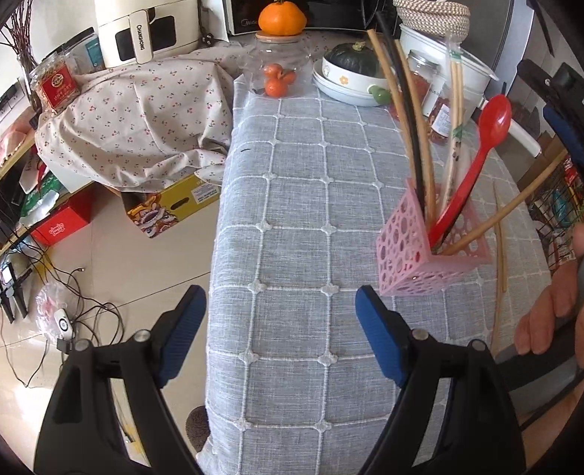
camera to the cluttered floor at pixel (103, 255) distance pls
(A) 9.9 inches (B) 21.3 inches (C) 2.1 inches (D) 4.6 inches
B
What's the z-distance of the green squash at pixel (353, 59) from the camera?
(A) 5.5 inches (B) 18.6 inches (C) 8.2 inches (D) 12.4 inches
D
Please verify whether the lens is less than 2.2 inches from the red spoon at pixel (472, 169).
(A) No (B) Yes
A
Less than 4.6 inches between the lens and the grey checked tablecloth at pixel (309, 202)?
(A) Yes (B) No
B
